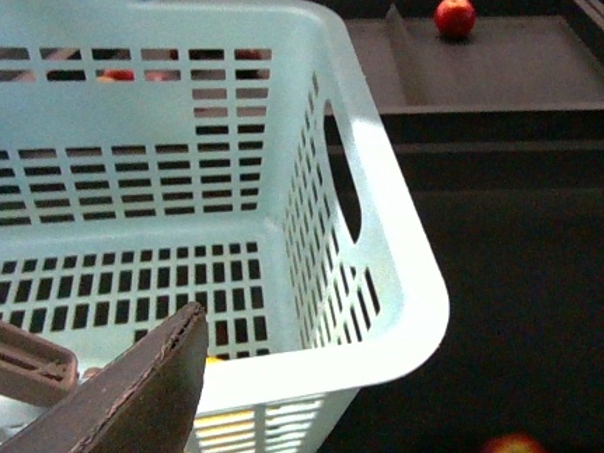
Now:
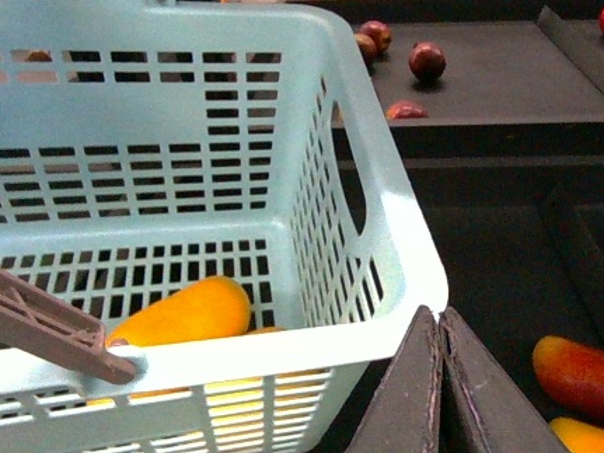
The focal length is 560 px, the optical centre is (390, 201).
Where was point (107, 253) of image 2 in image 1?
[92, 257]
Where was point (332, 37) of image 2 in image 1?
[325, 32]
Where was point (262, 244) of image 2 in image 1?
[254, 247]
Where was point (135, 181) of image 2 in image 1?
[120, 183]
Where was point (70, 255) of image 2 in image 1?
[54, 261]
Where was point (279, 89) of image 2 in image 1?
[269, 86]
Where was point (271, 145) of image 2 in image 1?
[261, 144]
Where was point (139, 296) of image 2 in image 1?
[126, 303]
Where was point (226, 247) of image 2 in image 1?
[216, 250]
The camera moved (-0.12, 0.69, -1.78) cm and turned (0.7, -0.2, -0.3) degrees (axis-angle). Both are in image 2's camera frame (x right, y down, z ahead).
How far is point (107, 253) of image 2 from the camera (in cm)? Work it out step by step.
Same point in image 1: (92, 257)
Lens distortion: small
With the camera's turn undone = (92, 257) rotated by (-0.7, 0.2, 0.3) degrees = (94, 262)
Parallax in x = 94 - 107 = -13 px
Pixels from centre = 94 - 390 = -296 px
Depth = (focal length * move right - pixels from centre * move ahead) / parallax = (560 * (-0.12) - (-296) * (-1.78)) / (-13) = (-67.2 - 526.88) / (-13) = -594.08 / (-13) = 45.7 cm
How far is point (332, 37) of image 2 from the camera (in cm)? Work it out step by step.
Same point in image 1: (325, 32)
Lens distortion: small
With the camera's turn undone = (325, 32) rotated by (-0.7, 0.2, 0.3) degrees = (328, 39)
Parallax in x = 328 - 332 = -4 px, too small to triangulate
Estimated depth ≈ 37.6 cm
